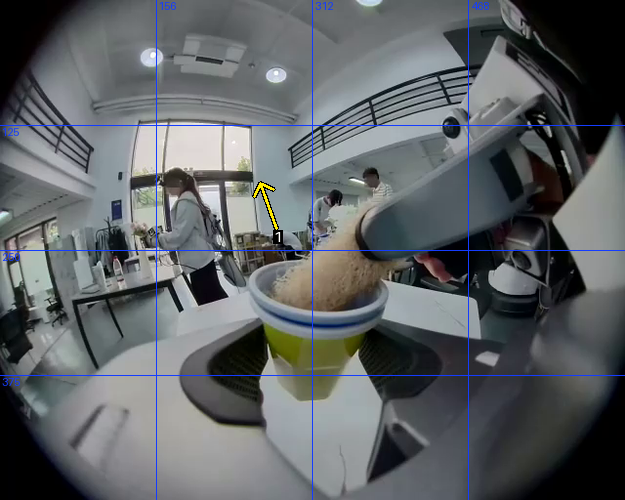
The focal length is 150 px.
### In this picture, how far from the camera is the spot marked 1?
Approximately 4.26 m.

